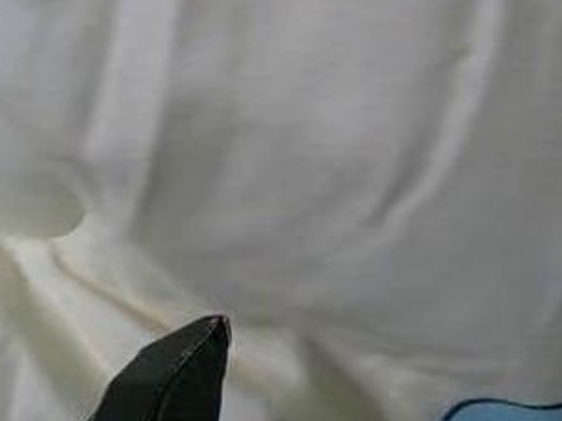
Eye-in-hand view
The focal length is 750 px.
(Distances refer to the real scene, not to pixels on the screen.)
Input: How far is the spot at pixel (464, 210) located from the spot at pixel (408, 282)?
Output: 1.6 cm
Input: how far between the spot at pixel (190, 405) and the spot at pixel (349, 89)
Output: 4.4 cm
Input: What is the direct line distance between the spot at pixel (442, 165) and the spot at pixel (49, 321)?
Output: 8.5 cm
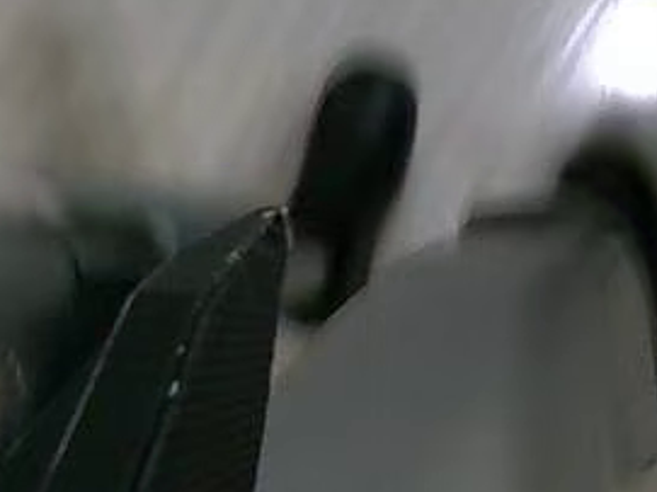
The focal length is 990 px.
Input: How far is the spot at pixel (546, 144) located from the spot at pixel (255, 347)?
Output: 51.0 cm
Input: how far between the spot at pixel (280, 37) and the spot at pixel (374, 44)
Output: 6.6 cm
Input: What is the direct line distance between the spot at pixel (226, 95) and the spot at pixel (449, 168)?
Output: 15.3 cm
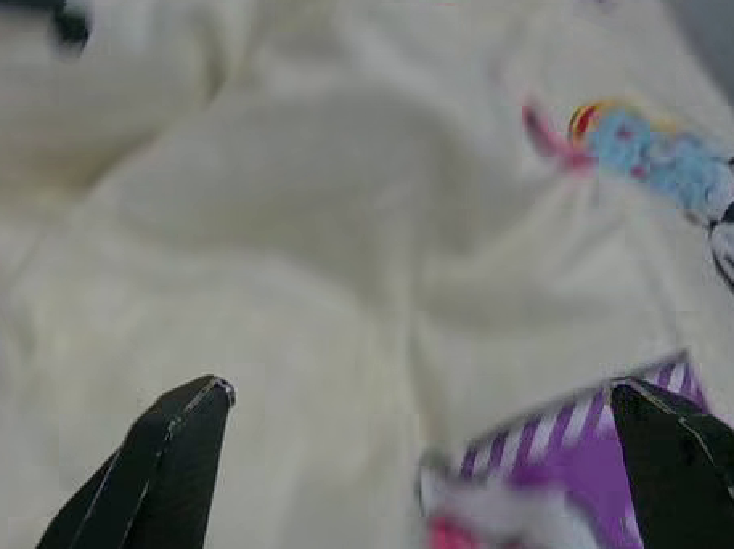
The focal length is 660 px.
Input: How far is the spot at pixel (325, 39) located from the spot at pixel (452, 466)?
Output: 15.1 cm
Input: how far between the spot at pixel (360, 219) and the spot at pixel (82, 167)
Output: 12.1 cm
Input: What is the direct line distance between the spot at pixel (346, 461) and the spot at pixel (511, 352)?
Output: 7.3 cm
